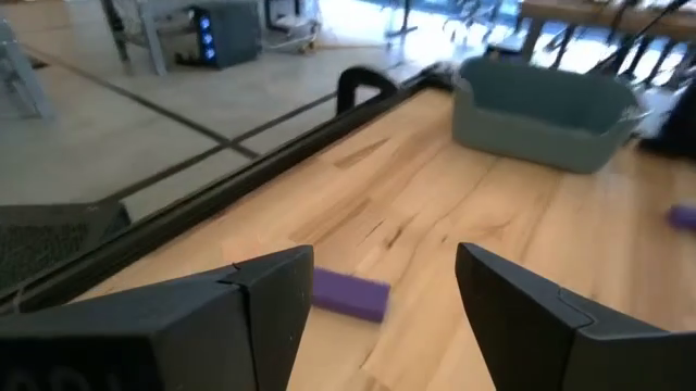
> Which is farther away in this picture, point (x=271, y=186) or point (x=417, y=235)?
Looks like point (x=271, y=186).
> Which one is deeper in the image, point (x=30, y=38) or point (x=549, y=288)?
Point (x=30, y=38) is further.
> Farther one, point (x=465, y=71) or point (x=265, y=117)?
Point (x=265, y=117) sits farther back.
> Find the depth of point (x=124, y=80).
It's 282.7 centimetres away.
> how far is it point (x=271, y=186) to point (x=124, y=80)
I get 317.1 centimetres.
> how far is point (x=265, y=117) from point (x=549, y=288) in real life
~248.3 centimetres
